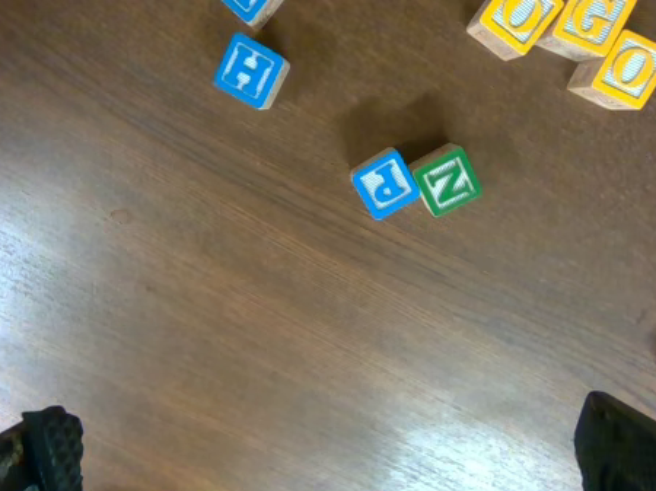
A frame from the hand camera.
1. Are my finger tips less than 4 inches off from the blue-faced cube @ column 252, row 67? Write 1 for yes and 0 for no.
0
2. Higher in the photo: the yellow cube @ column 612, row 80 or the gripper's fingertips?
the yellow cube @ column 612, row 80
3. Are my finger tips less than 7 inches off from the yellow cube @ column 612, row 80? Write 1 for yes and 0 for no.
0
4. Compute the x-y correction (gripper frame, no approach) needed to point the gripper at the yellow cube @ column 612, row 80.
6.1 inches to the right, 2.0 inches up
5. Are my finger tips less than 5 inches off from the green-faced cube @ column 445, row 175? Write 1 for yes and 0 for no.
0
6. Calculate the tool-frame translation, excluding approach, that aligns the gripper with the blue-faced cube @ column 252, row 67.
1.3 inches to the left, 2.2 inches up
